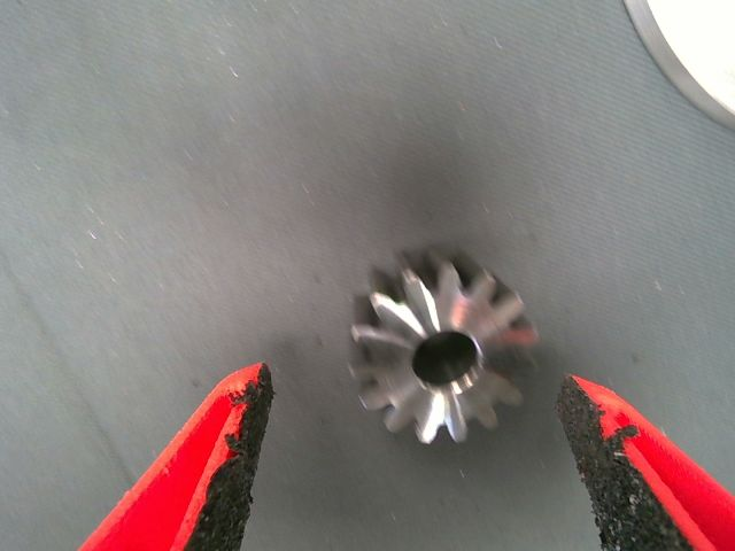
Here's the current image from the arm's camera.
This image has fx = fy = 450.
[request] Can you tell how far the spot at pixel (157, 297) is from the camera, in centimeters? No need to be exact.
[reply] Depth: 11 cm.
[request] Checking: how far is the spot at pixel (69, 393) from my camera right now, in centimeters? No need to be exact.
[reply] The spot at pixel (69, 393) sits about 12 cm away.
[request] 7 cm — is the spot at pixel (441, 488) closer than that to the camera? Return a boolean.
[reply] False
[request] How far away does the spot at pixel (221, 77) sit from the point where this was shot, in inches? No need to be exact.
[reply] It's 4 in away.
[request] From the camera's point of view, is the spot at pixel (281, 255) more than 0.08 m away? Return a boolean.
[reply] True
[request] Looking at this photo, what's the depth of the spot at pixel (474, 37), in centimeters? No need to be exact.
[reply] That's 10 cm.
